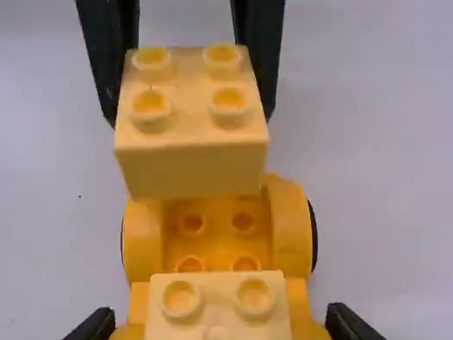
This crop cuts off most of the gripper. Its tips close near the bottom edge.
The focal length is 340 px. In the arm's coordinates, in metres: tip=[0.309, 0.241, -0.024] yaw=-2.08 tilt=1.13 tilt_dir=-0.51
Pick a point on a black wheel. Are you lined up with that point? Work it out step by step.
Black wheel: at (312, 219)
Spot straight below the gripper: (224, 325)
Offset right in the picture ≈ 0.028 m
Offset up in the picture ≈ 0.030 m
Picture right, in the arm's axes = (cos(yaw), sin(yaw)) = (cos(-2.08), sin(-2.08)) = (-0.487, -0.873)
Picture up, in the arm's axes = (-sin(yaw), cos(yaw)) = (0.873, -0.487)
Move = offset right × picture right + offset up × picture up = 0.028 × (-0.487, -0.873) + 0.030 × (0.873, -0.487) = (0.013, -0.039) m
Target = tip + move = (0.309, 0.241) + (0.013, -0.039) = (0.322, 0.202) m
Length of the move = √(0.013² + (-0.039)²) = 0.041 m
Lined up (within 0.02 m)? 0.041 ≥ 0.02, so no
